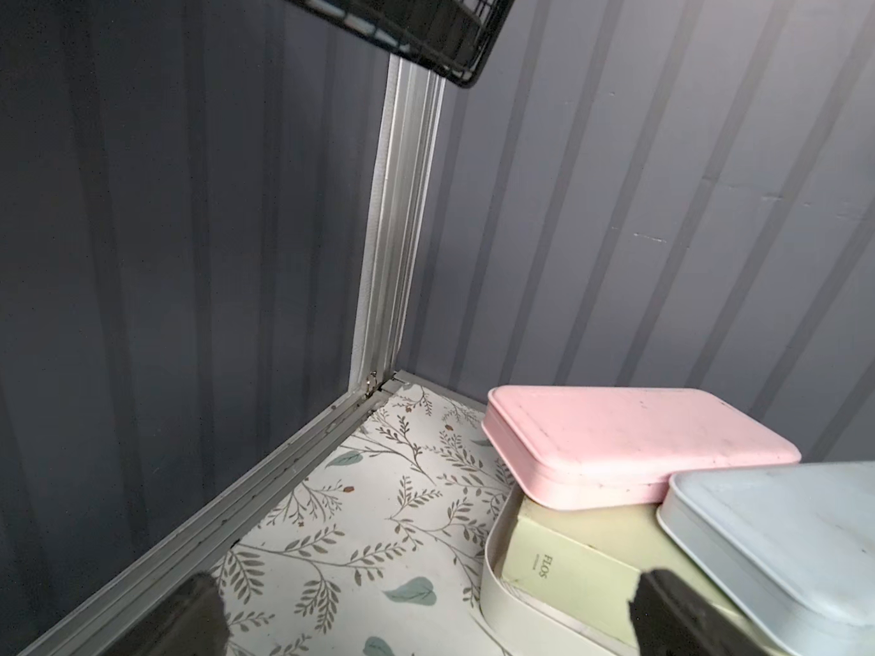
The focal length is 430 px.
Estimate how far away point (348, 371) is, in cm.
47.2
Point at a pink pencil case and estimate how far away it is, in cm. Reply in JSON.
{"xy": [594, 447], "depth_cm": 23.4}
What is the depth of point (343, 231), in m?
0.403
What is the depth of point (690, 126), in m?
0.346
